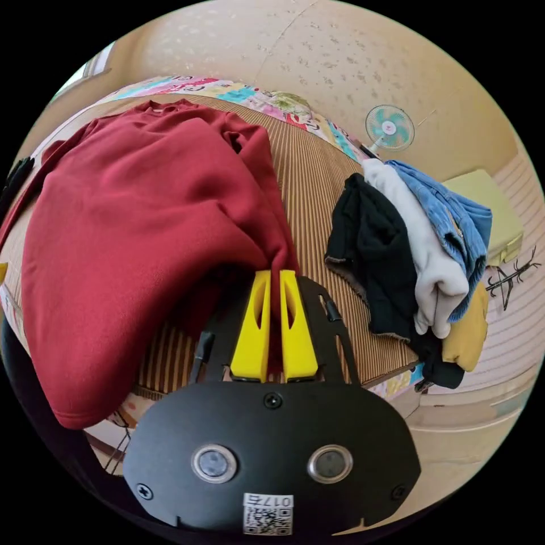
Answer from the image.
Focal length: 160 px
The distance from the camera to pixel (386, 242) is 7.7 inches.
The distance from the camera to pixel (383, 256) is 7.4 inches.
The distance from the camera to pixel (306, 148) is 16.4 inches.
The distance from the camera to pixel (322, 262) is 9.5 inches.
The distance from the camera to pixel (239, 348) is 2.7 inches.
